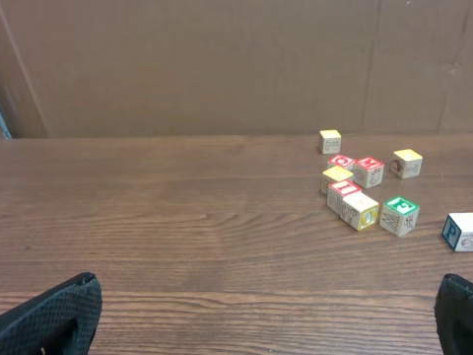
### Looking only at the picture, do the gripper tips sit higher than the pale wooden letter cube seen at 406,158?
no

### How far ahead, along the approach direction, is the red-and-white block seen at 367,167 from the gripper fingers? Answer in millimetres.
about 326 millimetres

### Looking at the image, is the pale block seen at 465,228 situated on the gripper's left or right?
right

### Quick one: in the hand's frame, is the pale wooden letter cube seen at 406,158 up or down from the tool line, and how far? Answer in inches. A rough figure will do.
down by 4 inches

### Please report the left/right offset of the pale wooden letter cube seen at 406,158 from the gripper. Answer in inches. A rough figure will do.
right by 8 inches

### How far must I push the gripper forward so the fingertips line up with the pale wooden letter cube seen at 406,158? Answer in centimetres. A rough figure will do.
about 35 centimetres

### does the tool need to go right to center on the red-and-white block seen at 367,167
yes

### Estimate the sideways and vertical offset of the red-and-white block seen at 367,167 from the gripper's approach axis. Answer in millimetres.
right by 140 millimetres; down by 105 millimetres

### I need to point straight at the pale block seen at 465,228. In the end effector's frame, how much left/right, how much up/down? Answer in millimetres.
right by 205 millimetres; down by 115 millimetres

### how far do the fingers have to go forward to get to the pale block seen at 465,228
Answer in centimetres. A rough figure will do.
about 20 centimetres

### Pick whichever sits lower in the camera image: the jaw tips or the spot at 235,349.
the spot at 235,349

